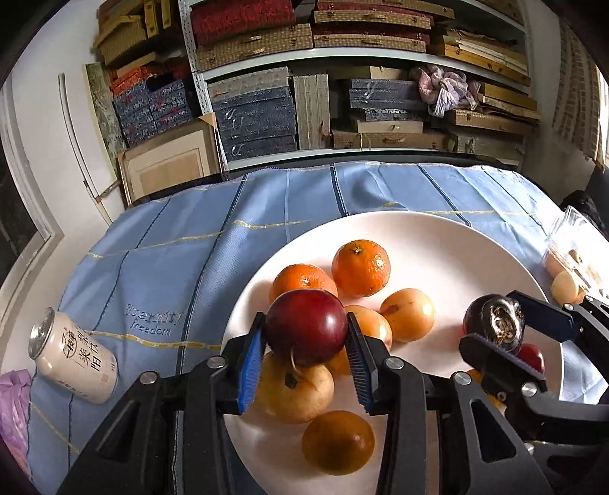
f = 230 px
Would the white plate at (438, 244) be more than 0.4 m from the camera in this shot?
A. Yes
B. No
B.
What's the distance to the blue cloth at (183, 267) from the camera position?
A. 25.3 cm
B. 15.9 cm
A.
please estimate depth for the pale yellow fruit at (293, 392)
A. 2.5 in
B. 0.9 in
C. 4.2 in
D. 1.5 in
C.
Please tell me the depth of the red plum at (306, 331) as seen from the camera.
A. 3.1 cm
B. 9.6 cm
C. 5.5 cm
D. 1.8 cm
B.
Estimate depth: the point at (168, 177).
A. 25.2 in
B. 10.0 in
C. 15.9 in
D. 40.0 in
D.
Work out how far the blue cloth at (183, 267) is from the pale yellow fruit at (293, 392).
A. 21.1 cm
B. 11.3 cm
A.
